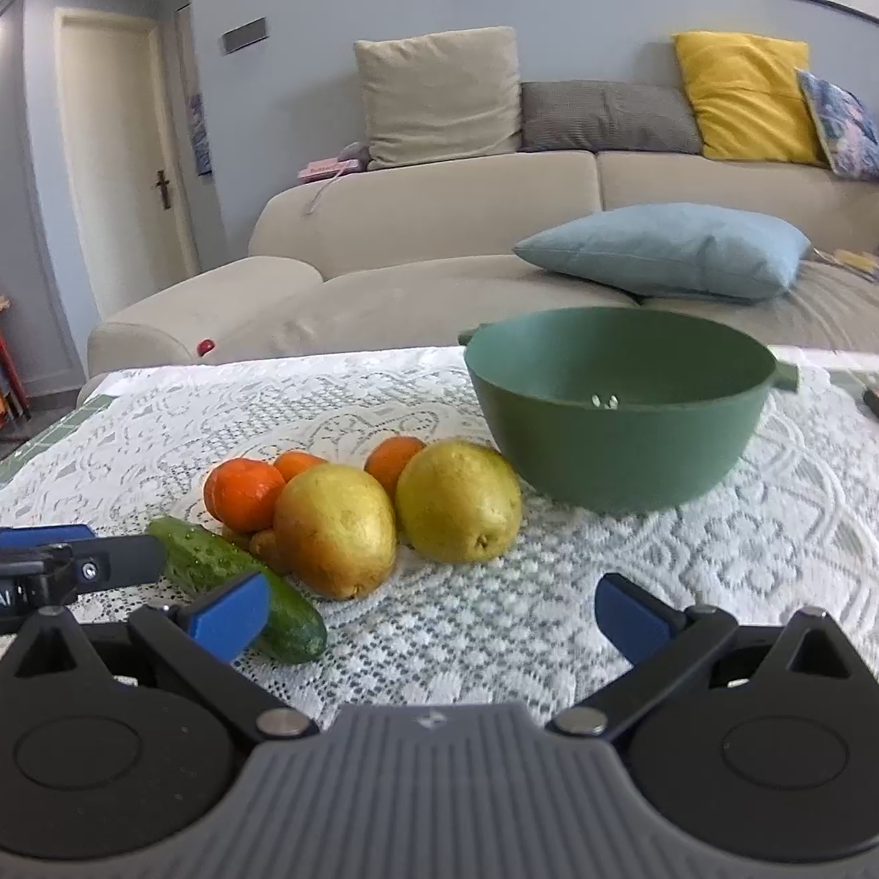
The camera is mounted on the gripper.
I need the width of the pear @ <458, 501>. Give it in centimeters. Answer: Just about 6.4 centimeters.
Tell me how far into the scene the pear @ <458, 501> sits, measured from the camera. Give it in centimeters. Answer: I'd estimate 23.7 centimeters.
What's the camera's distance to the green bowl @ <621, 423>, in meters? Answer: 0.220 meters, roughly.
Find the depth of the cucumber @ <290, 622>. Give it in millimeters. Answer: About 210 millimeters.
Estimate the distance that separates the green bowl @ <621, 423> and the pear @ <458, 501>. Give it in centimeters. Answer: It comes to 8.3 centimeters.
